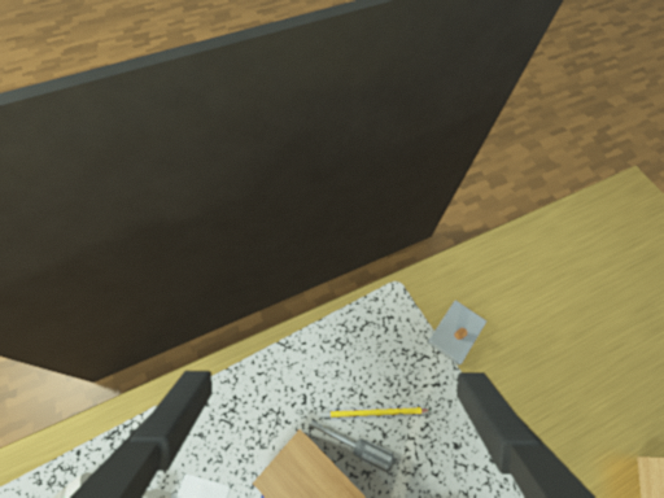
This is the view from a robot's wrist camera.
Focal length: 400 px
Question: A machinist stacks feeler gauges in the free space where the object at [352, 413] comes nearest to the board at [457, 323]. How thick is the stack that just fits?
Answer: 71 mm

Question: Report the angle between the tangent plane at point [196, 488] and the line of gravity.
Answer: 90 deg

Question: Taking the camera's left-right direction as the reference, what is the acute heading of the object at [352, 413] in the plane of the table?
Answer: 2 deg

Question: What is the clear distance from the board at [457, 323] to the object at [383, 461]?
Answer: 141 mm

